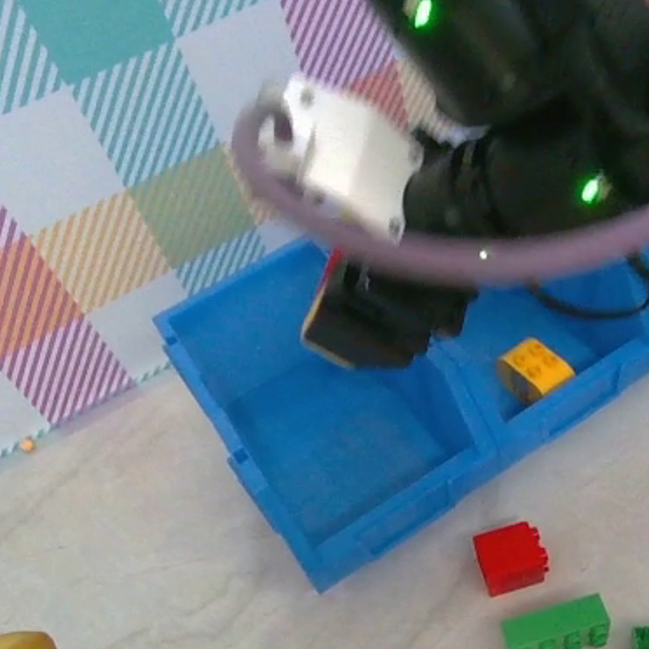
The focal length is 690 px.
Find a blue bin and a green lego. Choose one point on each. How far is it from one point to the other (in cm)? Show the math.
Blue bin: at (348, 459), depth: about 55.0 cm
Green lego: at (576, 623), depth: about 40.8 cm
Gap in the image plane: about 17.1 cm
Depth gap = 55.0 - 40.8 = 14.2 cm
Distance = sqrt(gap in the image plane^2 + depth gap^2) = sqrt(17.1^2 + 14.2^2) = 22.2 cm
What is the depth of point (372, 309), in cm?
31.7
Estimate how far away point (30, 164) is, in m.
0.516
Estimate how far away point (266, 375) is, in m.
0.614
